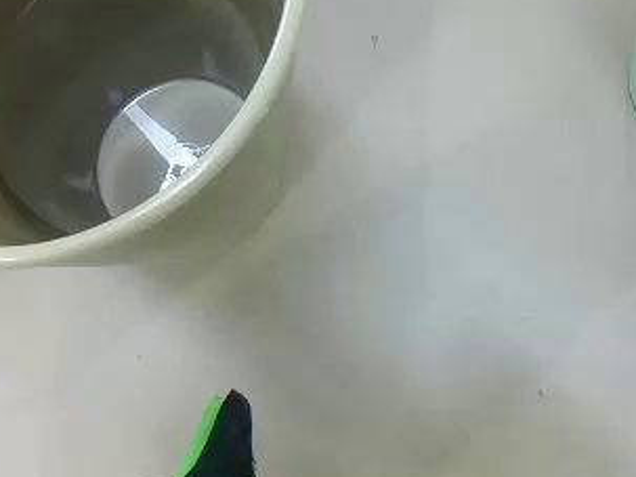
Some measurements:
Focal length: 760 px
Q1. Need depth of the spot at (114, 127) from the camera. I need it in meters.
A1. 0.259 meters.

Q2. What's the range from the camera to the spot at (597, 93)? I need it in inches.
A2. 10.3 inches.

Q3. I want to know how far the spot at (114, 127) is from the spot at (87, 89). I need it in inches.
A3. 1.1 inches.

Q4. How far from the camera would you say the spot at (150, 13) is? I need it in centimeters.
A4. 21.1 centimeters.

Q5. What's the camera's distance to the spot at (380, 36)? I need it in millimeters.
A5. 263 millimeters.

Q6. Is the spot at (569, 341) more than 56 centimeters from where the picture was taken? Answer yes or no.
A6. No.

